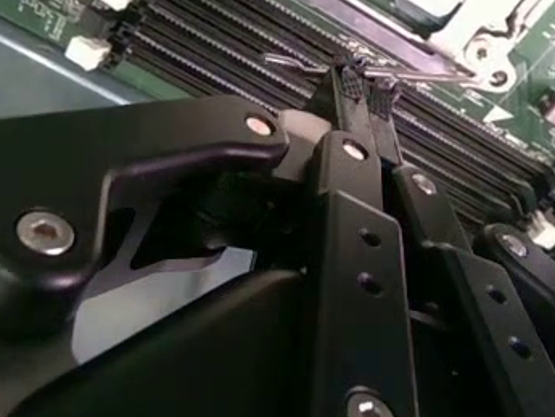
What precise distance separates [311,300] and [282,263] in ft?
0.093

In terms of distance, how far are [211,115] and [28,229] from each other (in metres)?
0.044

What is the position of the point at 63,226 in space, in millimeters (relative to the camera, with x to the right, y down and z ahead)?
(-25, 2, 76)

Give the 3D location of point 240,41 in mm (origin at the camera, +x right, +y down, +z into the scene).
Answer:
(-11, -48, 181)

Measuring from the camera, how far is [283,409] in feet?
0.240

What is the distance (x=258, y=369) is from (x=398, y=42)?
0.414ft

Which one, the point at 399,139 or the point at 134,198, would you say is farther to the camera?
the point at 399,139

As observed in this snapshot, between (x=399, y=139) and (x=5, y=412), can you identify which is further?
(x=399, y=139)

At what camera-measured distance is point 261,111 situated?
0.119 m

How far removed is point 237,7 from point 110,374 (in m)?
0.129

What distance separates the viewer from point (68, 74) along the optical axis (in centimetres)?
18.7

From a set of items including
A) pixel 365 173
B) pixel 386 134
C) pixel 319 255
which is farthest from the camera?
pixel 386 134

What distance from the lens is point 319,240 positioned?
0.093 meters

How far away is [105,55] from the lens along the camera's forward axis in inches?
6.86

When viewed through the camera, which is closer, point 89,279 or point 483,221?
point 89,279

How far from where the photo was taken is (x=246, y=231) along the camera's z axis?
0.114 meters

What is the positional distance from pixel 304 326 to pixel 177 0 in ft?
0.395

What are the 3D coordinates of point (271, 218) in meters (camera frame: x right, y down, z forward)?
(-0.001, 0.002, 0.115)

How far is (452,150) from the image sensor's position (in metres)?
0.198

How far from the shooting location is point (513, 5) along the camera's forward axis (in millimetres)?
164

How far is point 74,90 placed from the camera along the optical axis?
0.607 feet

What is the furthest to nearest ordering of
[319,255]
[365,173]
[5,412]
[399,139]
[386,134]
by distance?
[399,139] → [386,134] → [365,173] → [319,255] → [5,412]

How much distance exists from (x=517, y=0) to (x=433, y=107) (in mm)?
39
